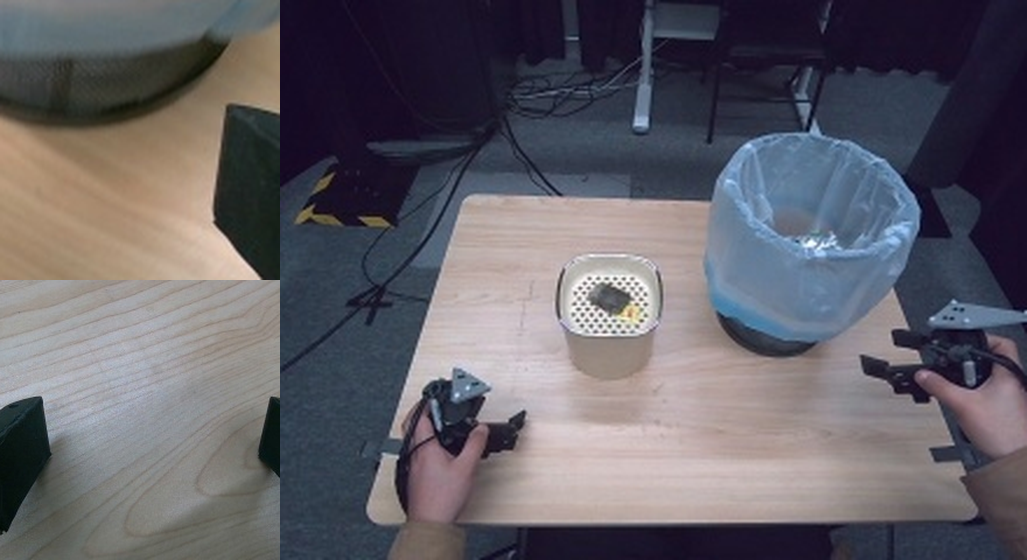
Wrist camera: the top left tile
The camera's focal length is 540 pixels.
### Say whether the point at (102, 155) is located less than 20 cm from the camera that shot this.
No

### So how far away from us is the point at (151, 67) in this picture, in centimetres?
25.4 cm

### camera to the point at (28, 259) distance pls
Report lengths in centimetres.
23.7 cm

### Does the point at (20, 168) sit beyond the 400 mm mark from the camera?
No

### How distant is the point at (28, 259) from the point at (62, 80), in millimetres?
81 mm

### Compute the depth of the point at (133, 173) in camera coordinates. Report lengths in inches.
10.5 in

